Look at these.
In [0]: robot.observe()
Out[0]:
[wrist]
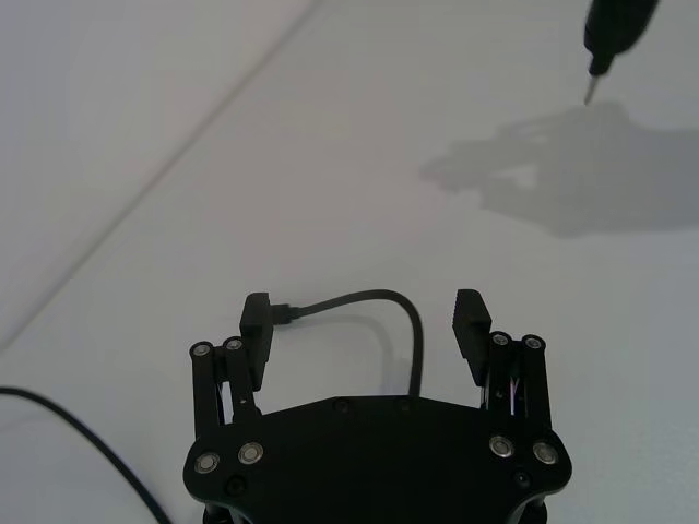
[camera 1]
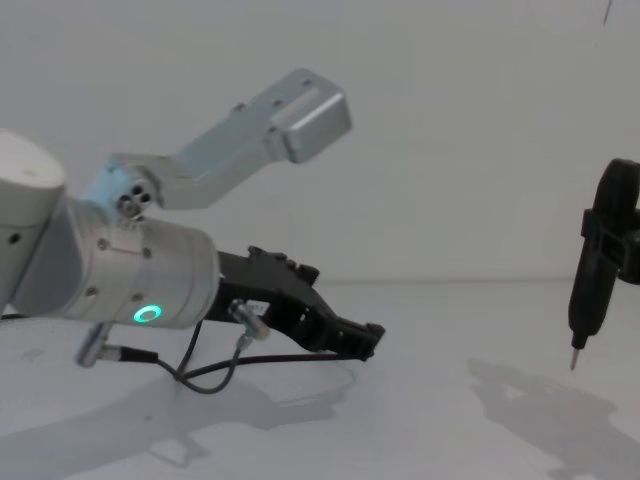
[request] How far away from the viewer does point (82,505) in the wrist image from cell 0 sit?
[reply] The range from the camera to point (82,505) in the wrist image from cell 0 is 26.3 cm.
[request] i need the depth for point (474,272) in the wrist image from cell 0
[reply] Point (474,272) in the wrist image from cell 0 has a depth from the camera of 29.4 cm.
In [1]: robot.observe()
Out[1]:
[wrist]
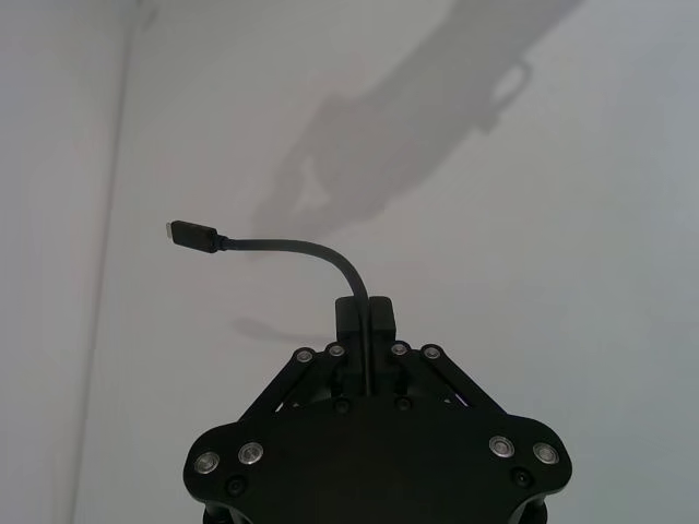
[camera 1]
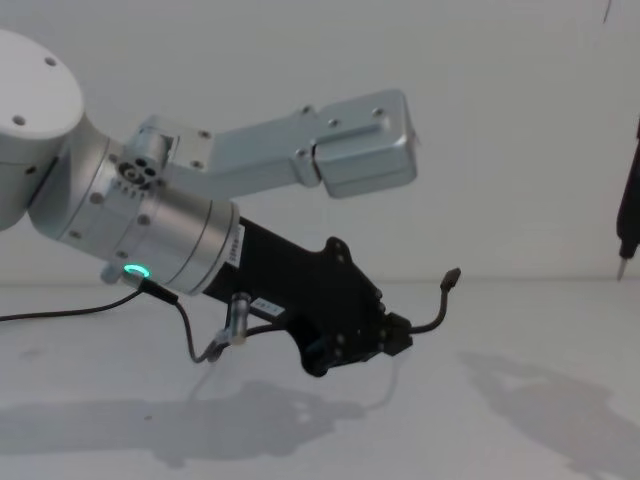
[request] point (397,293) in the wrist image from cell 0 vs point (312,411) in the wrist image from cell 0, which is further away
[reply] In terms of distance to the camera, between point (397,293) in the wrist image from cell 0 and point (312,411) in the wrist image from cell 0 the larger belongs to point (397,293) in the wrist image from cell 0.
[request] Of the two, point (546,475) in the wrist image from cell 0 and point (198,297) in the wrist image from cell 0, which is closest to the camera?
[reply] Of point (546,475) in the wrist image from cell 0 and point (198,297) in the wrist image from cell 0, nearest the camera position is point (546,475) in the wrist image from cell 0.
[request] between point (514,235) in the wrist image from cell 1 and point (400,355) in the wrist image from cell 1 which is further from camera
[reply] Between point (514,235) in the wrist image from cell 1 and point (400,355) in the wrist image from cell 1, the object deeper in the scene is point (514,235) in the wrist image from cell 1.
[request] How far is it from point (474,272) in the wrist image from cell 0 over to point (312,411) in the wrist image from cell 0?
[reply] As the crow flies, point (474,272) in the wrist image from cell 0 to point (312,411) in the wrist image from cell 0 is 20.8 cm.
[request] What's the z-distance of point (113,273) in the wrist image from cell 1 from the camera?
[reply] The distance from the camera to point (113,273) in the wrist image from cell 1 is 46.8 cm.
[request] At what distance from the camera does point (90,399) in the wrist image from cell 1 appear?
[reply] The distance from the camera to point (90,399) in the wrist image from cell 1 is 40.9 cm.
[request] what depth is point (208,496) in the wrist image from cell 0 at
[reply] The distance between the lens and point (208,496) in the wrist image from cell 0 is 9.3 cm.
